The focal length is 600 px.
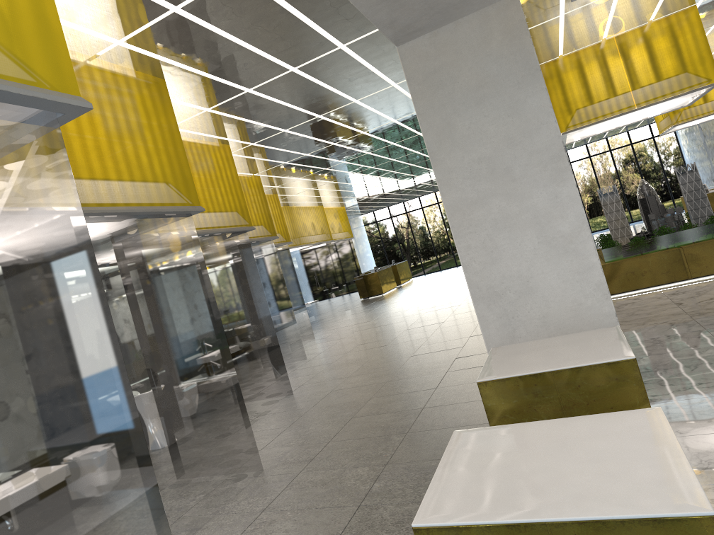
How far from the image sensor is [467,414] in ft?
30.5

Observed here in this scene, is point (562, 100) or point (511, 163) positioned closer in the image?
point (511, 163)

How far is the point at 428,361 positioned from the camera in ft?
45.9

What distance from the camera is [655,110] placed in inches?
676

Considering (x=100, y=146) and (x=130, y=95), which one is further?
(x=130, y=95)

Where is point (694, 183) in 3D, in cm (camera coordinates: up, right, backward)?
(216, 846, -1822)

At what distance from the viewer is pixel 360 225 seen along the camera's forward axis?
49.2 metres

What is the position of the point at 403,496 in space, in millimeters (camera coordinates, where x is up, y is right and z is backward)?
(-2447, 461, -6730)

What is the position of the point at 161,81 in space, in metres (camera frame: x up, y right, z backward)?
(2.73, -2.80, -8.49)

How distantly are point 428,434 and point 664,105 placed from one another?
39.0ft

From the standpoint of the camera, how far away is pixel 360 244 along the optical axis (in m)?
47.7

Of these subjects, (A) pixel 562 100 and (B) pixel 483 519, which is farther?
(A) pixel 562 100

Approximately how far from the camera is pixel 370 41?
399 inches

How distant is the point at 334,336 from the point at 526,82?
1553 centimetres

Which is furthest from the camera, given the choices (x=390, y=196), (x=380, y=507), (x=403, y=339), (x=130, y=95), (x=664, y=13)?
(x=390, y=196)

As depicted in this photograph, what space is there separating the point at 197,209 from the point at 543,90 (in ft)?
15.9

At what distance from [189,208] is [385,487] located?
4.39m

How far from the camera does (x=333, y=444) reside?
9165 millimetres

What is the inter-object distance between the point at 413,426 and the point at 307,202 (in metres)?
21.7

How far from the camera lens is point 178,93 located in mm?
9312

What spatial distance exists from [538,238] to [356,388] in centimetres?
541

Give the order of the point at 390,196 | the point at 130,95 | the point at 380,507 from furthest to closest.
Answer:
1. the point at 390,196
2. the point at 130,95
3. the point at 380,507

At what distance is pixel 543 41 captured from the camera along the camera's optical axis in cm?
1393
